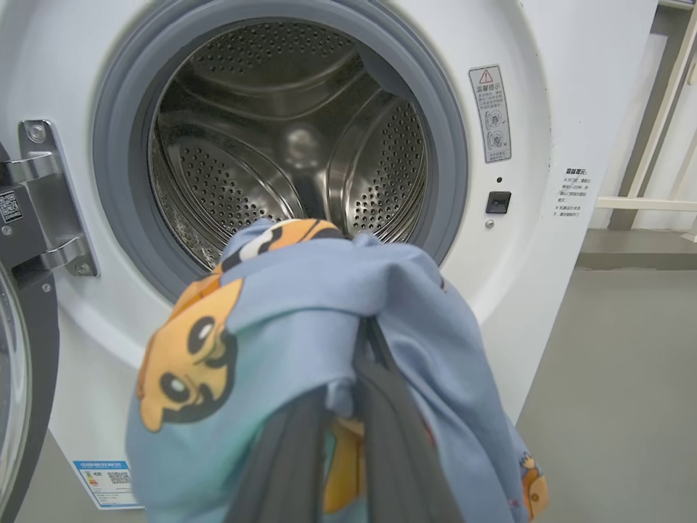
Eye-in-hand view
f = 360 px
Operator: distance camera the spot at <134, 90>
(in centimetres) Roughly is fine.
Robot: Its depth is about 26 cm.
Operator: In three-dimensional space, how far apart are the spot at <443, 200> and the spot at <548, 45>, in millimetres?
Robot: approx 144 mm
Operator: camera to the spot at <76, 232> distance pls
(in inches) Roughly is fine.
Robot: It's 12 in away.
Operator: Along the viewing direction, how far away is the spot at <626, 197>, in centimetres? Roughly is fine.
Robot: It's 132 cm away.
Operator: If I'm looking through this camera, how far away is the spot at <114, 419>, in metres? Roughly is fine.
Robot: Its depth is about 0.39 m.
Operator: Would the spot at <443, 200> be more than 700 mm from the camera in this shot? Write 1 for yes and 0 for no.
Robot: 0
